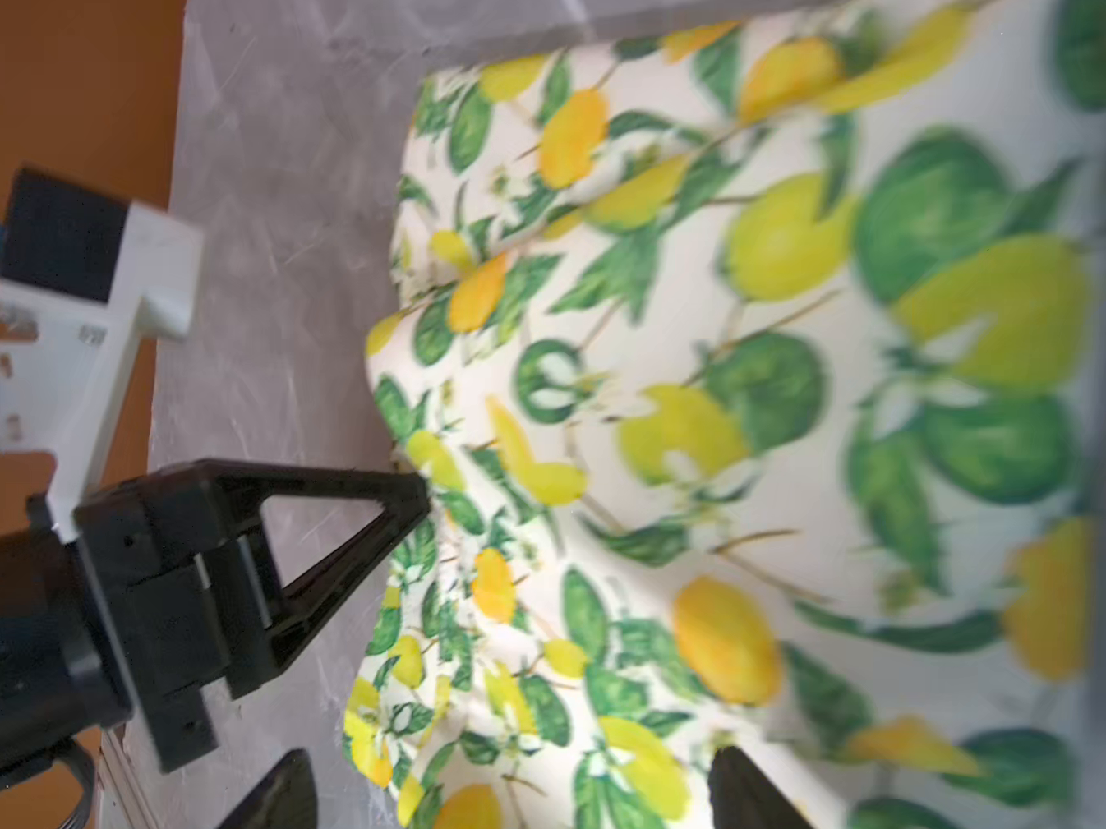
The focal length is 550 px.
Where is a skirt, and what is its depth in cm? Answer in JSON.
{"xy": [766, 453], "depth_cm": 10.3}
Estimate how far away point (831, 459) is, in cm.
9.8
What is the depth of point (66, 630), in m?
0.138
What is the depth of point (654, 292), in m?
0.113
